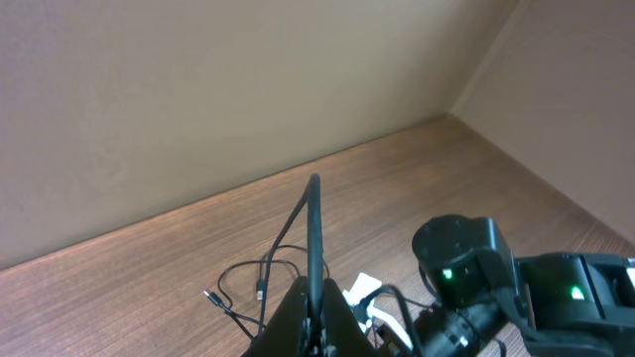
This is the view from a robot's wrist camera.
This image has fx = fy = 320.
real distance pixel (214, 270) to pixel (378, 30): 0.519 m
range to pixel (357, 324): 0.065 m
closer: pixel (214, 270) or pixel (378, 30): Pixel (214, 270)
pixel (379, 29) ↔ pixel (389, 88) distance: 0.185 m
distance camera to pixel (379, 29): 0.603 m
